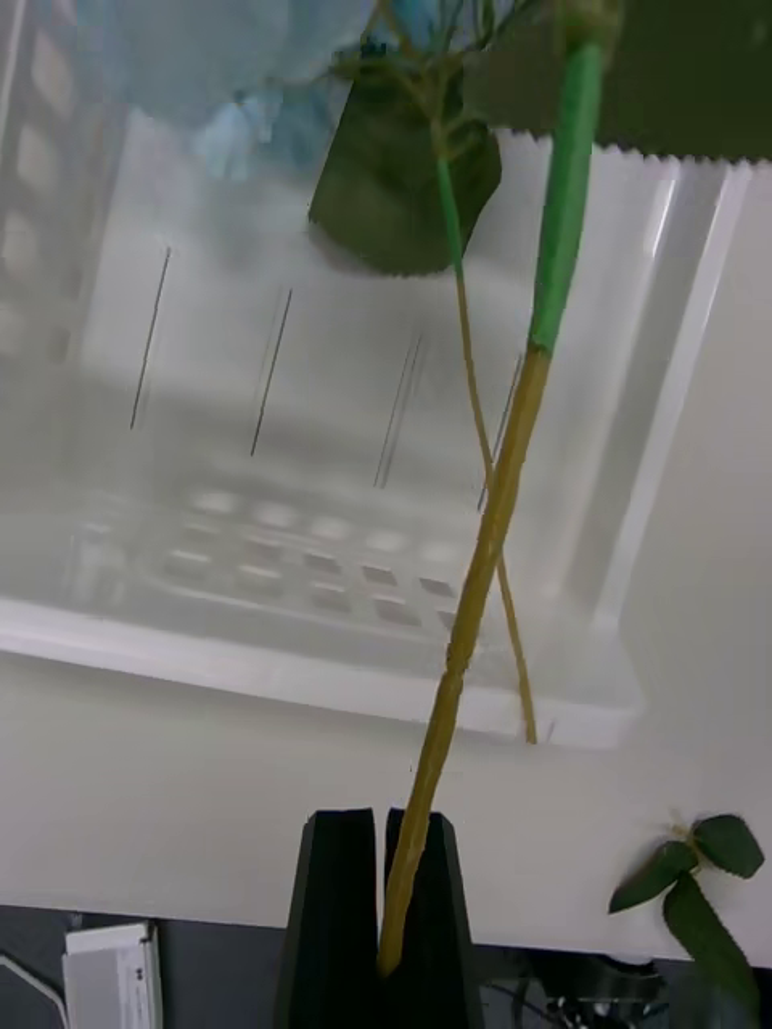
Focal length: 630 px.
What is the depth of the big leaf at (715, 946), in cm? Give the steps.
True size ≈ 2.4 cm
Opposite edges: (695, 960), (731, 936)
Size in the image = √((731 − 695)² + (960 − 936)²) = 43 px
Distance = focal length × true size / size in the image = 630 × 2.4 / 43 = 35.2 cm
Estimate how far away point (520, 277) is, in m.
0.283
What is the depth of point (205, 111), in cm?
24.0
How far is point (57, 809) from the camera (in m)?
0.297
